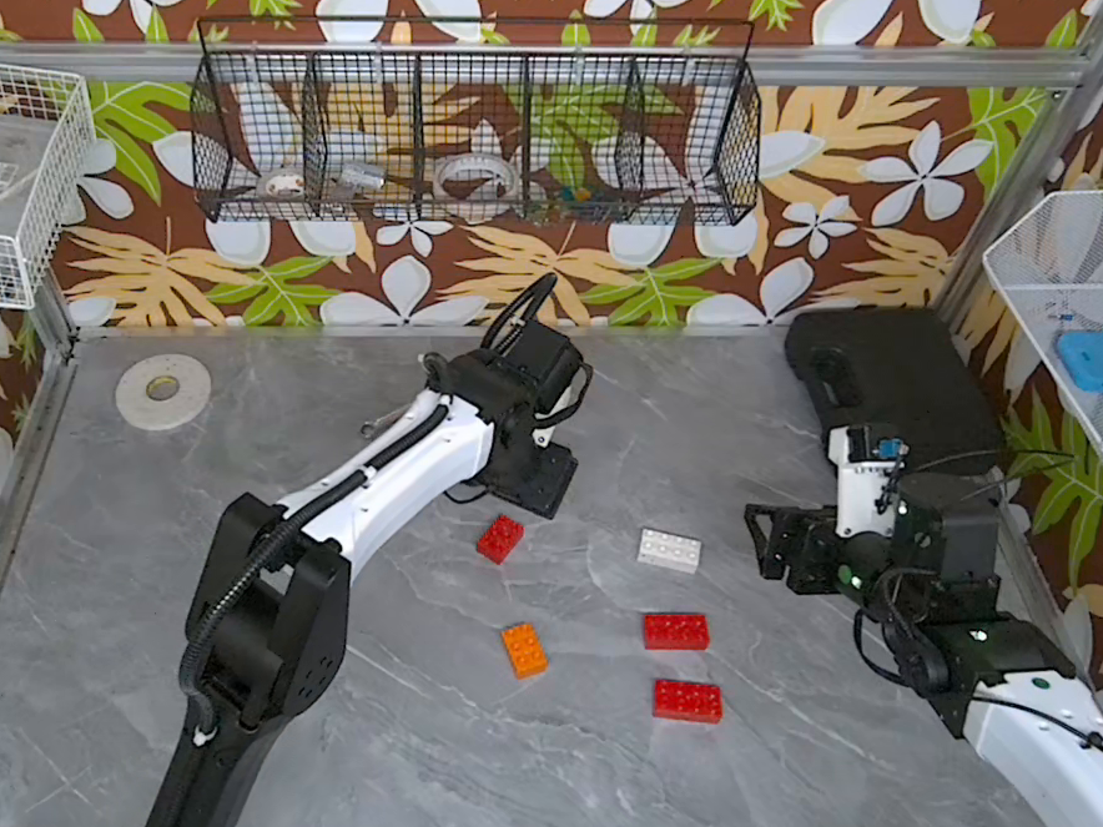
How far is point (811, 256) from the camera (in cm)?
117.5
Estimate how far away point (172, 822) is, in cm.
62.3
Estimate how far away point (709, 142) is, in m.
1.001
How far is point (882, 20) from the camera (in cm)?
93.1
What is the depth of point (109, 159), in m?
1.057
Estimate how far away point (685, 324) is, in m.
1.269
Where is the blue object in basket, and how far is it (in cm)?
(1101, 361), 83.6 cm
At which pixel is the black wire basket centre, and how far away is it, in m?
(422, 117), 0.983 m
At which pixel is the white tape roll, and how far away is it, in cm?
(159, 391), 115.7 cm
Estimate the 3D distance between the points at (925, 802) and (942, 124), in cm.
71.8
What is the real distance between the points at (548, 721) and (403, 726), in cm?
14.3
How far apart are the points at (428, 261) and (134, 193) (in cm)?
36.6
